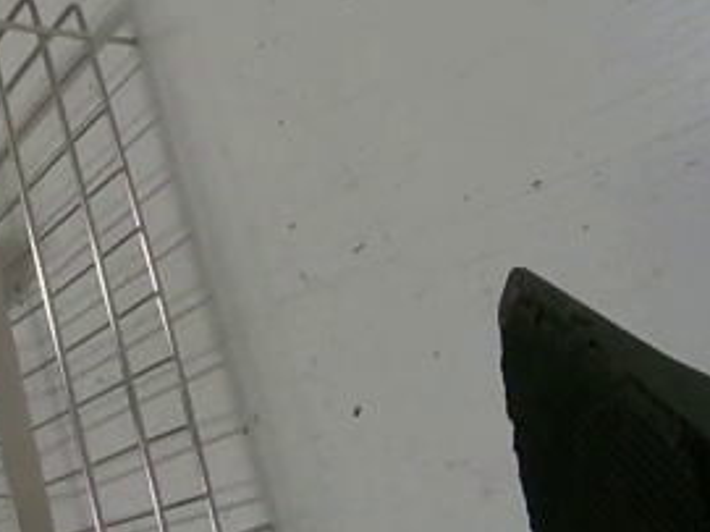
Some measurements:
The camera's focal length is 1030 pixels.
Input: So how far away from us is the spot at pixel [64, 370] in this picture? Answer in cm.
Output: 54.5 cm.
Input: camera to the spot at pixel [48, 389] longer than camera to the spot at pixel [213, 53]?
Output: Yes.
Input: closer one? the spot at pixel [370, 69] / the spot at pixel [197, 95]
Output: The spot at pixel [370, 69].
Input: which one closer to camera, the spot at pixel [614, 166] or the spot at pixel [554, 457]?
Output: The spot at pixel [554, 457].
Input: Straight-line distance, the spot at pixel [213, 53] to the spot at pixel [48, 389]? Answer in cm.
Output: 27.0 cm.
